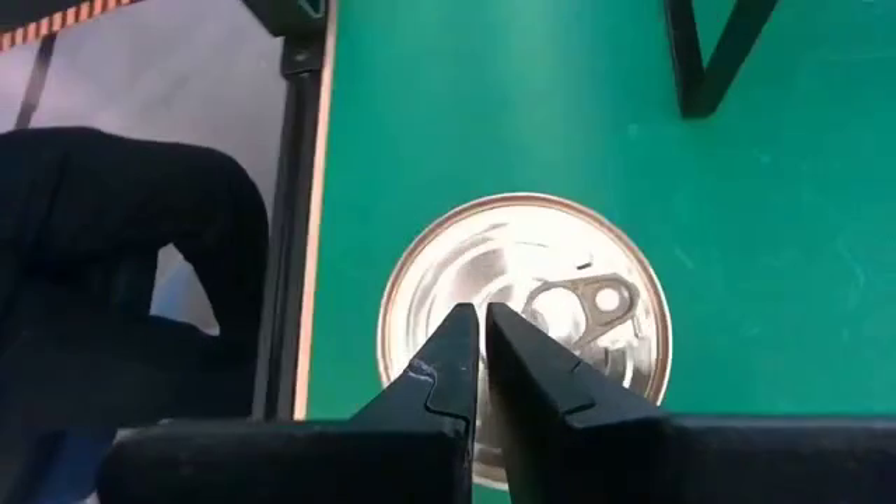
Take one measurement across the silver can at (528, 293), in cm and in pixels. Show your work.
Physical size ≈ 7.7 cm
Endpoints: (388, 285), (665, 302)
Apparent size = √((665 - 388)² + (302 - 285)²) = 278 px
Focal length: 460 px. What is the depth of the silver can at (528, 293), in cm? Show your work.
Distance = focal length × physical size / apparent size = 460 × 7.7 / 278 = 12.7 cm
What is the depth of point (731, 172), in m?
0.176
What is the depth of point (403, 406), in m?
0.061
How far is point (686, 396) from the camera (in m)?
0.160
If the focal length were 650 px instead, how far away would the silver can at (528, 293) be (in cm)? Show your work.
Distance = focal length × physical size / apparent size = 650 × 7.7 / 278 = 18.0 cm
